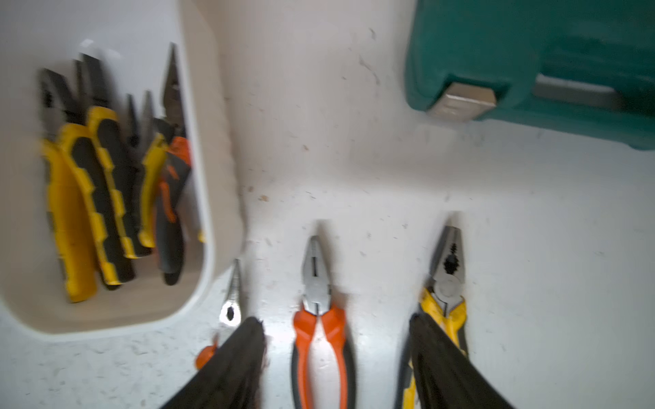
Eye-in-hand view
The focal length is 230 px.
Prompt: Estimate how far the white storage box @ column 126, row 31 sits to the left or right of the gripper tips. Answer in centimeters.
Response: 18.8cm to the left, roughly.

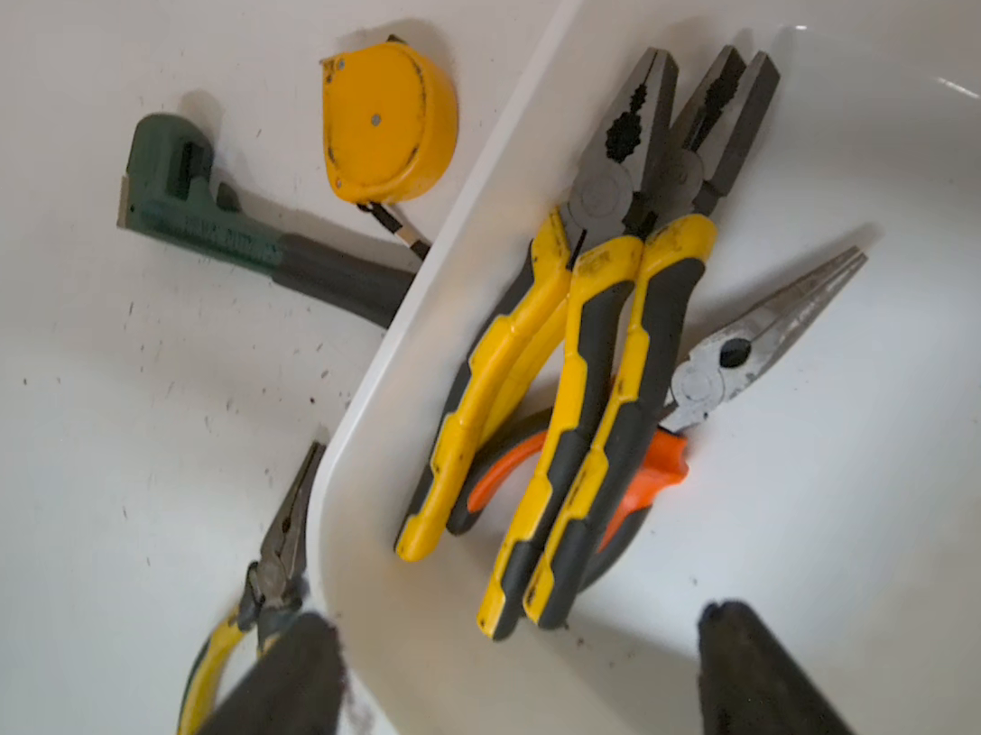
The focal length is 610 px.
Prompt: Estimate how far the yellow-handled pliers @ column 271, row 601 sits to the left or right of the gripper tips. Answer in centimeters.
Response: 10.6cm to the left, roughly.

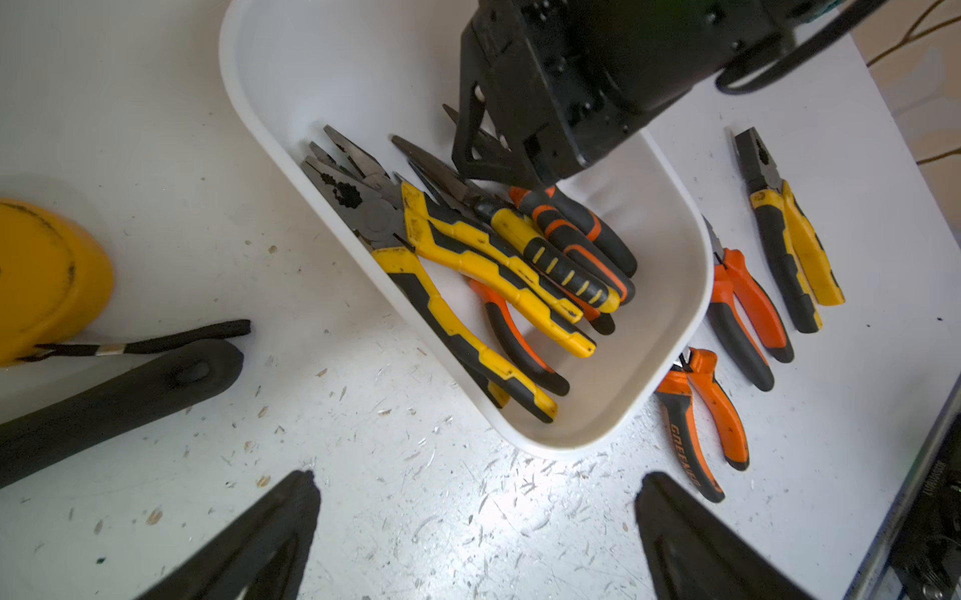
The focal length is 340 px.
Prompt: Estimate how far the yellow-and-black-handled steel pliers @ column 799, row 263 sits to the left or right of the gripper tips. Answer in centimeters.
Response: 29.4cm to the right, roughly.

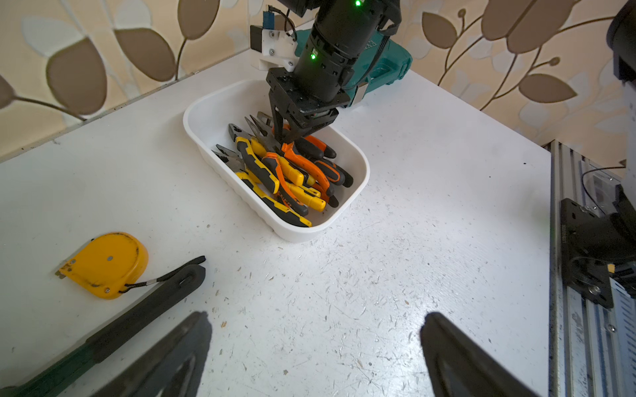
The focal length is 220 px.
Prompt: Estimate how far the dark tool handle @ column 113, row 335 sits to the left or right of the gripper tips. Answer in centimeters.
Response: 19.0cm to the left, roughly.

